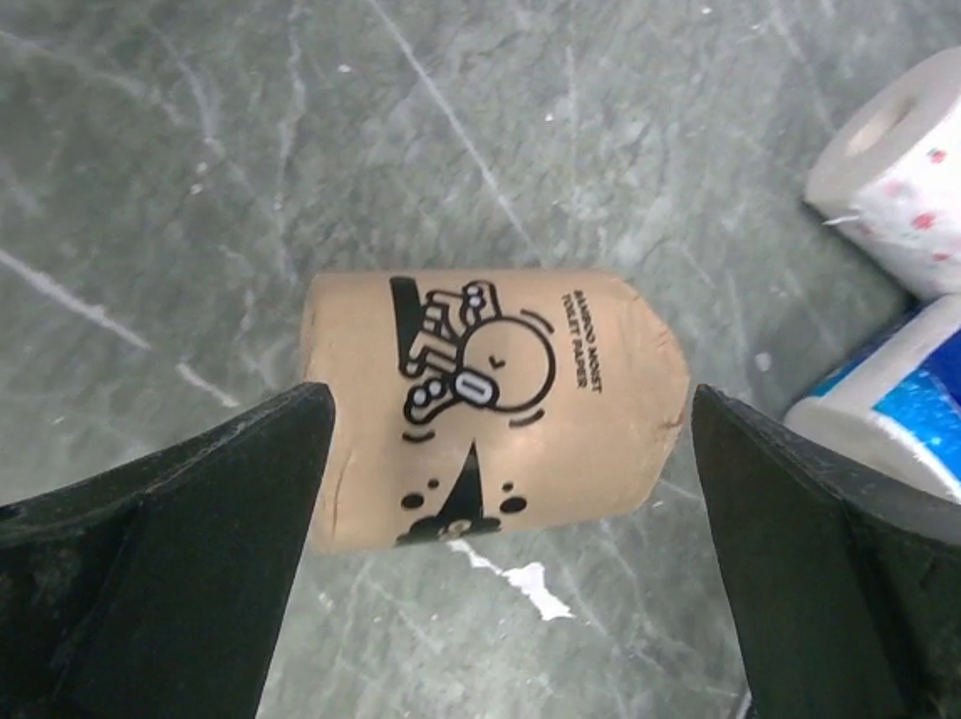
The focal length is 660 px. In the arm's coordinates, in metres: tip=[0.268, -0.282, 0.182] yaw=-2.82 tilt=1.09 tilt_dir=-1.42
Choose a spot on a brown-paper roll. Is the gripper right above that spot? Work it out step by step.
Brown-paper roll: at (509, 401)
Going straight down, the gripper lands at: (473, 418)
Gap right in the image ≈ 0.012 m
Gap up in the image ≈ 0.005 m
Image right, in the arm's axes = (cos(yaw), sin(yaw)) = (cos(-2.82), sin(-2.82)) = (-0.949, -0.316)
Image up, in the arm's axes = (-sin(yaw), cos(yaw)) = (0.316, -0.949)
Move = gap right · image right + gap up · image up = 0.012 · (-0.949, -0.316) + 0.005 · (0.316, -0.949) = (-0.010, -0.009) m
Target = tip + move = (0.268, -0.282) + (-0.010, -0.009) = (0.258, -0.291) m
Distance to move = √((-0.010)² + (-0.009)²) = 0.013 m
Lined up (within 0.02 m)? 0.013 < 0.02, so yes
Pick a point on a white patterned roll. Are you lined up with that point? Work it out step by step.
White patterned roll: at (948, 175)
Going straight down, the gripper lands at: (473, 418)
Gap right in the image ≈ 0.229 m
Gap up in the image ≈ 0.119 m
Image right, in the arm's axes = (cos(yaw), sin(yaw)) = (cos(-2.82), sin(-2.82)) = (-0.949, -0.316)
Image up, in the arm's axes = (-sin(yaw), cos(yaw)) = (0.316, -0.949)
Move = gap right · image right + gap up · image up = 0.229 · (-0.949, -0.316) + 0.119 · (0.316, -0.949) = (-0.180, -0.185) m
Target = tip + move = (0.268, -0.282) + (-0.180, -0.185) = (0.088, -0.467) m
Distance to move = √((-0.180)² + (-0.185)²) = 0.258 m
Lined up (within 0.02 m)? 0.258 ≥ 0.02, so no
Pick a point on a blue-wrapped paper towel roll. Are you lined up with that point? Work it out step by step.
Blue-wrapped paper towel roll: at (956, 408)
Going straight down, the gripper lands at: (473, 418)
Gap right in the image ≈ 0.221 m
Gap up in the image ≈ 0.008 m
Image right, in the arm's axes = (cos(yaw), sin(yaw)) = (cos(-2.82), sin(-2.82)) = (-0.949, -0.316)
Image up, in the arm's axes = (-sin(yaw), cos(yaw)) = (0.316, -0.949)
Move = gap right · image right + gap up · image up = 0.221 · (-0.949, -0.316) + 0.008 · (0.316, -0.949) = (-0.207, -0.077) m
Target = tip + move = (0.268, -0.282) + (-0.207, -0.077) = (0.061, -0.359) m
Distance to move = √((-0.207)² + (-0.077)²) = 0.221 m
Lined up (within 0.02 m)? 0.221 ≥ 0.02, so no
